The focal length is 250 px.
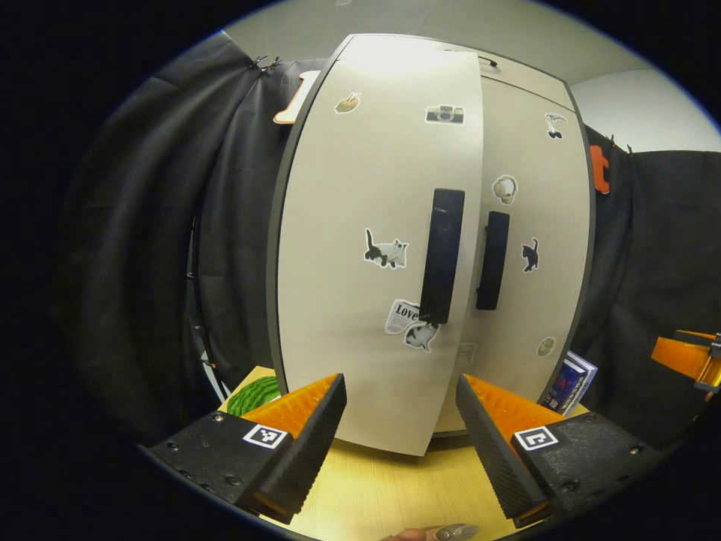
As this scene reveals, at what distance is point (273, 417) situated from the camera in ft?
0.277

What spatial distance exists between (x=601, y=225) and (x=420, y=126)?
67.0cm

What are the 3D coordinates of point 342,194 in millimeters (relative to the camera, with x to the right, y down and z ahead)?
(-21, -86, 231)

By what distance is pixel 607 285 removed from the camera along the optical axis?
43.4 centimetres

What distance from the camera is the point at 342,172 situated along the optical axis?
0.228m

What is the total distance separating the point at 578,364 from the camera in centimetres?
27.3

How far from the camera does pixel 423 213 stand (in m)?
0.203

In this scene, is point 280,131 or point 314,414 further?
point 280,131

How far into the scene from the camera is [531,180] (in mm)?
214

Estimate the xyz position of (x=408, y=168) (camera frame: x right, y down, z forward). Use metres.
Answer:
(0.041, -0.109, 0.204)

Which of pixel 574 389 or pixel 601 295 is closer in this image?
pixel 574 389

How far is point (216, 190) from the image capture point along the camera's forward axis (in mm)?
601

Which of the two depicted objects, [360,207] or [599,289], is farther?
[599,289]

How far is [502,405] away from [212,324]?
2.781 feet

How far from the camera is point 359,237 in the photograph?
0.228m

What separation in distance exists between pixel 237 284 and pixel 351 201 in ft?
2.066

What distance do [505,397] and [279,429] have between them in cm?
11.0

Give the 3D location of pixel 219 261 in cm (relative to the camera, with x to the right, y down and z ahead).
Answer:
(-44.2, -3.4, 65.7)

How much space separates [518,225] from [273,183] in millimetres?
665

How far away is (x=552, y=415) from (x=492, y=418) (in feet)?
0.099

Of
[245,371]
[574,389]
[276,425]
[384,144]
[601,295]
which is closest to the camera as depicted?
[276,425]

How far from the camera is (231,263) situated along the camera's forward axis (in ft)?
2.245

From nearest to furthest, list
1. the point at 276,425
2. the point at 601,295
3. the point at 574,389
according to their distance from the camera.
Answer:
1. the point at 276,425
2. the point at 574,389
3. the point at 601,295
